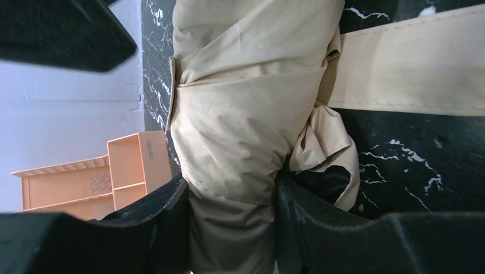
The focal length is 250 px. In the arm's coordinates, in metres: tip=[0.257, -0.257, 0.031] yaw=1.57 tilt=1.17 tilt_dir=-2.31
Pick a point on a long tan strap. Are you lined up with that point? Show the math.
Long tan strap: pixel (408, 68)
Where the gripper would land, going straight down: (265, 162)
Offset right in the picture ≈ 0.080 m
Offset up in the picture ≈ 0.055 m
Picture right, in the arm's axes = (cos(yaw), sin(yaw)) = (cos(1.57), sin(1.57)) = (0.001, 1.000)
Picture up, in the arm's axes = (-sin(yaw), cos(yaw)) = (-1.000, 0.001)
Move = offset right * picture right + offset up * picture up = 0.080 * (0.001, 1.000) + 0.055 * (-1.000, 0.001) = (-0.055, 0.080) m
Target = tip + move = (0.257, -0.257) + (-0.055, 0.080) = (0.202, -0.177) m
Distance to move = sqrt((-0.055)^2 + 0.080^2) = 0.097 m
Lined up (within 0.02 m)? 0.097 >= 0.02, so no
